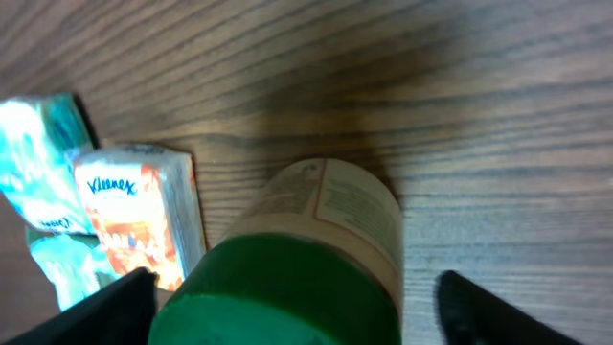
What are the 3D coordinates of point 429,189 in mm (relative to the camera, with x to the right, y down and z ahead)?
(53, 8, 132)

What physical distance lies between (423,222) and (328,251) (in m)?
0.077

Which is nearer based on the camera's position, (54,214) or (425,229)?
(425,229)

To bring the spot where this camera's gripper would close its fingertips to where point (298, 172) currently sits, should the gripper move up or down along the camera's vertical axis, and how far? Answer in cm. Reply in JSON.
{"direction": "up", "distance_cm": 3.5}

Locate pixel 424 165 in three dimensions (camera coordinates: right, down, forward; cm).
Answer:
(5.0, -0.2, 12.8)

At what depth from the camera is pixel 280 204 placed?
0.098m

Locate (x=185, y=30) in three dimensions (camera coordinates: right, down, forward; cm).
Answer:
(-5.1, -6.1, 13.4)

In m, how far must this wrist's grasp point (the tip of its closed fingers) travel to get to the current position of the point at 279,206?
0.025

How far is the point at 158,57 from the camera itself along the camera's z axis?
0.468 feet

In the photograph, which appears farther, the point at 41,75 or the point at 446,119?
the point at 41,75

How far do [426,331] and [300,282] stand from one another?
12.9cm

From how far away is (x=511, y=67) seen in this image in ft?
0.348

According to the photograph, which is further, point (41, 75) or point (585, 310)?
point (41, 75)

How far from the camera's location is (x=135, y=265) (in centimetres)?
16.3

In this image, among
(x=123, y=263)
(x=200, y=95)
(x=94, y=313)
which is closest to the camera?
(x=94, y=313)

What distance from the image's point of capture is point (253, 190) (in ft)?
0.517

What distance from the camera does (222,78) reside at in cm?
13.8

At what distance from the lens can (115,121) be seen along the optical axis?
16.4cm

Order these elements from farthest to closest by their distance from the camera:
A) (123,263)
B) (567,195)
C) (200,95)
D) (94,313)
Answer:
(123,263), (200,95), (567,195), (94,313)

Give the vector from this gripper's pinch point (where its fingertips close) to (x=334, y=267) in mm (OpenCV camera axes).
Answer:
(8, -12, -21)

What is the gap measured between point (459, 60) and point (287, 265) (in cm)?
9.3

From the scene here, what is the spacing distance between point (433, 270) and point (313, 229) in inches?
3.59

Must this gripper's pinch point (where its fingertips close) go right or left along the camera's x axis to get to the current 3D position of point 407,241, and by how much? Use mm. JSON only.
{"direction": "right", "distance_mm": 49}

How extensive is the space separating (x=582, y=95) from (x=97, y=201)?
0.201 meters

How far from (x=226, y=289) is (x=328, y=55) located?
0.094m

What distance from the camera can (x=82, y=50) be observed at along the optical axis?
0.500 feet

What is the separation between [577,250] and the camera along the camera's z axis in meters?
0.125
